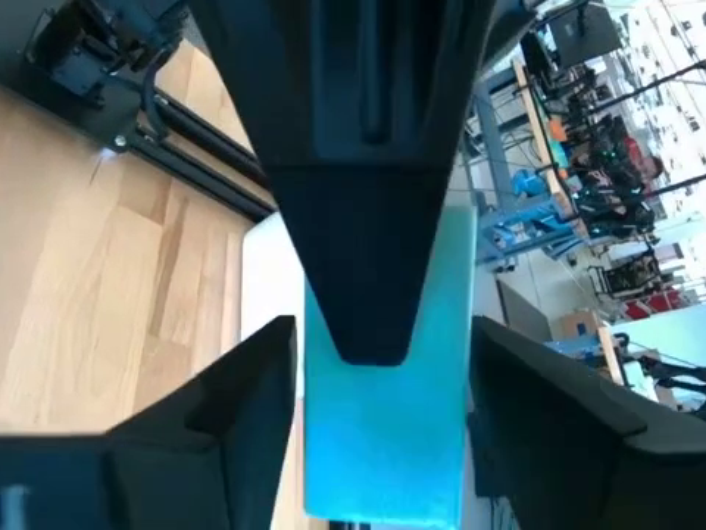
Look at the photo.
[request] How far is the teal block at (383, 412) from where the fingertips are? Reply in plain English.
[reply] The teal block at (383, 412) is located 1.7 cm from the end effector's fingertips.
